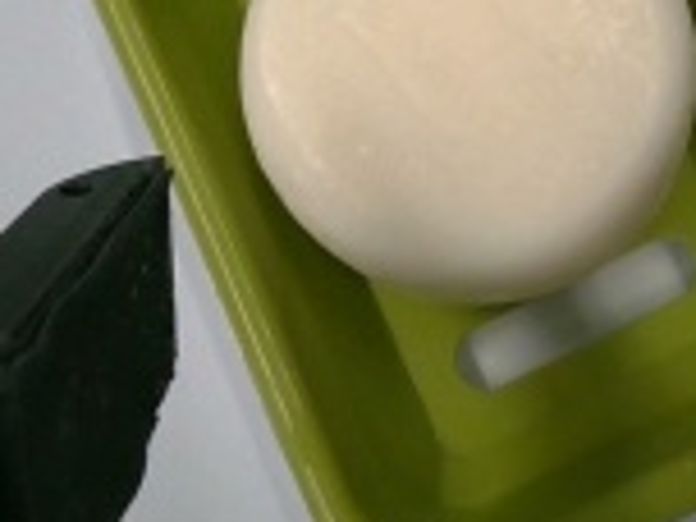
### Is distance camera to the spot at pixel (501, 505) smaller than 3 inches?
no

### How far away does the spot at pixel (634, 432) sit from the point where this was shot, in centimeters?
14.8 centimeters or so.

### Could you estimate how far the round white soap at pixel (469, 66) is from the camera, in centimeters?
The round white soap at pixel (469, 66) sits about 13.1 centimeters away.

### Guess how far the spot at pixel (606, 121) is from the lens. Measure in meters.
The depth is 0.127 meters.

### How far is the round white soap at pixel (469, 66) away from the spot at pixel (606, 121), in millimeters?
Close to 20 millimeters.

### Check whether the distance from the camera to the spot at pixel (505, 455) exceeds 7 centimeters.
yes

